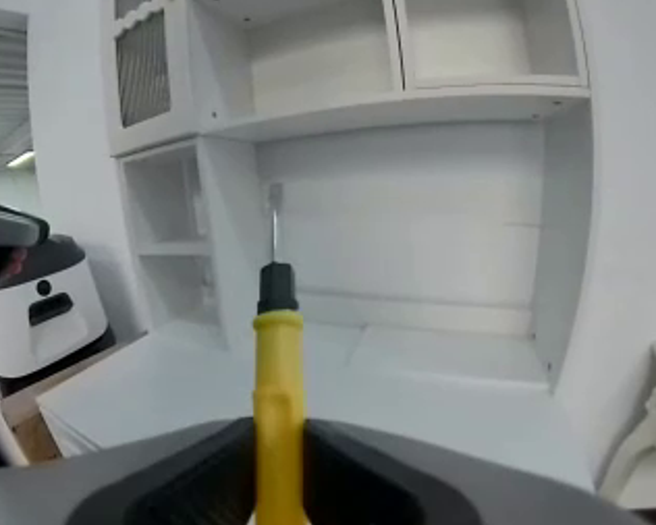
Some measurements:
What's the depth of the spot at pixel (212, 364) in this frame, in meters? I'd estimate 0.666 meters.
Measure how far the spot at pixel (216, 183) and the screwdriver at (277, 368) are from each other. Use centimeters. My estimate is 63.4 centimeters.
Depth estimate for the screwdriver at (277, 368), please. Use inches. Roughly 4.2 inches from the viewpoint.
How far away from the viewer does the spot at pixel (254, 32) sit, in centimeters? It's 72.4 centimeters away.
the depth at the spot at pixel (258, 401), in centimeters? Approximately 10.3 centimeters.
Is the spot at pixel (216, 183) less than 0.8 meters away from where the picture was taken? Yes
